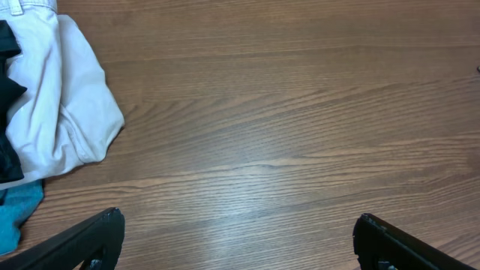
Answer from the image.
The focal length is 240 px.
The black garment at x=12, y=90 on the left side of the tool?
yes
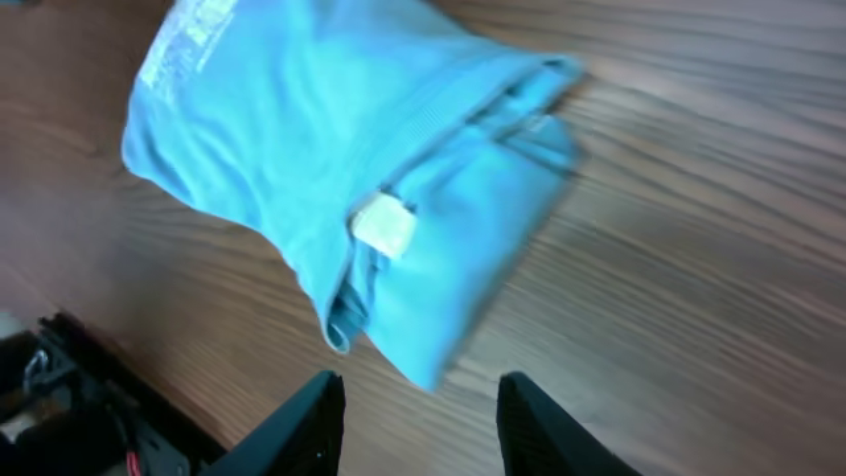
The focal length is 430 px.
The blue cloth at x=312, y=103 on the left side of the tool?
yes
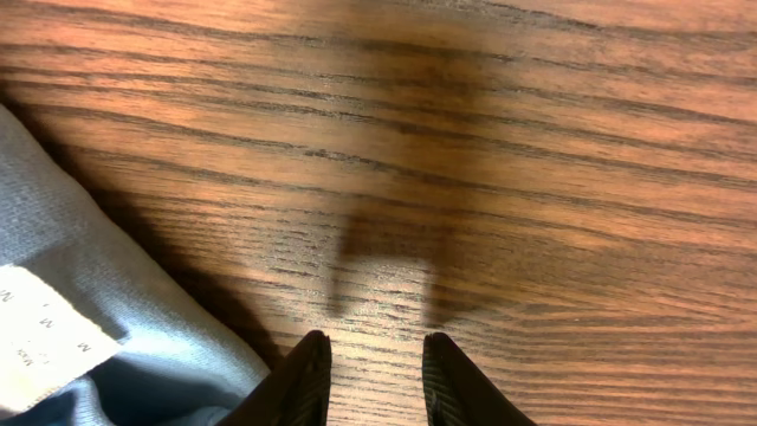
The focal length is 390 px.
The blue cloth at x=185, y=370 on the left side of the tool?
yes
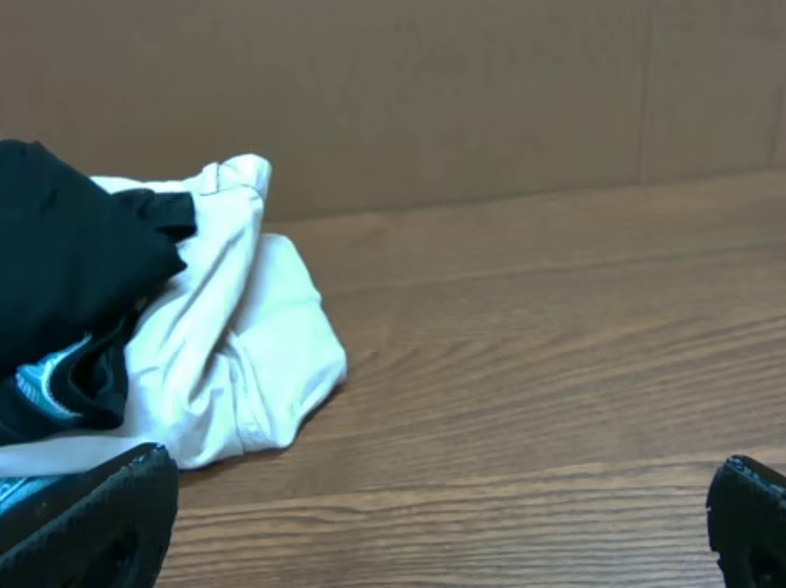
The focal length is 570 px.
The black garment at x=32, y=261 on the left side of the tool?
yes
